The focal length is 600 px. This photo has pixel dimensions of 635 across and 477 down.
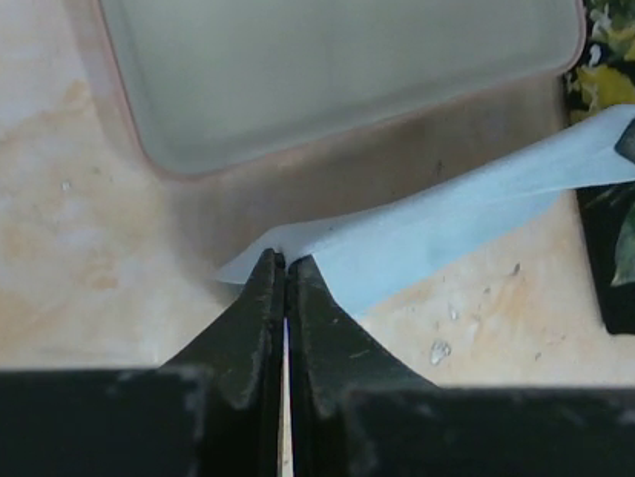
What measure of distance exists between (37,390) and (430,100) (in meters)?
0.189

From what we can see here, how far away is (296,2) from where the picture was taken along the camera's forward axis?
0.591 ft

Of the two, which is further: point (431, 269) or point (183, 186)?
point (431, 269)

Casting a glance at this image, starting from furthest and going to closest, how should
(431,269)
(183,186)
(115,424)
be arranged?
(431,269) → (183,186) → (115,424)

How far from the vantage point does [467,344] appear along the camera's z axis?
0.751 feet

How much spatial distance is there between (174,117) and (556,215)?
6.03 inches

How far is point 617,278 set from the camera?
0.788 feet

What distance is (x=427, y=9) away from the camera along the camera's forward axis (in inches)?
7.88

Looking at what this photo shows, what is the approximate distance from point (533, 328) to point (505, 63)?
0.103m

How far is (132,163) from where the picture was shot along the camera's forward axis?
0.168 meters

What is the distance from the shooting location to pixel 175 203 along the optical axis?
175 millimetres

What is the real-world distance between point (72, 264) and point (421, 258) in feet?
0.346

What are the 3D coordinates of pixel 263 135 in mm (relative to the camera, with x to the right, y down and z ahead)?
(-17, -31, 179)

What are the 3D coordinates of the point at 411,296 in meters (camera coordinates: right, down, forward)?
(0.033, 0.020, 0.215)

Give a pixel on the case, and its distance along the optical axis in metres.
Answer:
(339,6), 0.187 metres

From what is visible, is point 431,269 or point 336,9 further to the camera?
point 431,269

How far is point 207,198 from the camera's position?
0.179 meters

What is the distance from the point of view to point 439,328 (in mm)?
222
